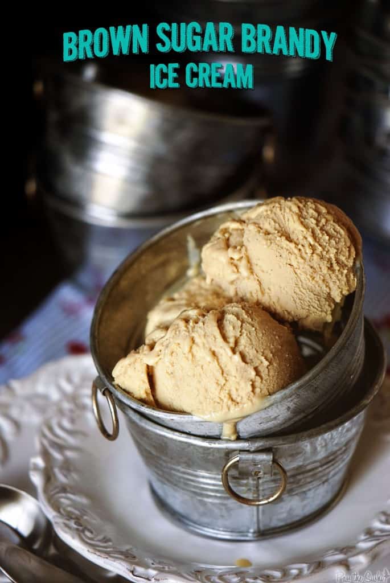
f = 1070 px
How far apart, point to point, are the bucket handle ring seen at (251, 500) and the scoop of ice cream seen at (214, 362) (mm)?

56 mm

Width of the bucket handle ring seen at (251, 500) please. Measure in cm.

2.4 cm

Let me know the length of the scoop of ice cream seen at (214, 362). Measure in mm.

70 mm

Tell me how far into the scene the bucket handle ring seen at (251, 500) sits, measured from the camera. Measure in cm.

41.3 cm

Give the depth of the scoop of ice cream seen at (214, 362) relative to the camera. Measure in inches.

15.9 in

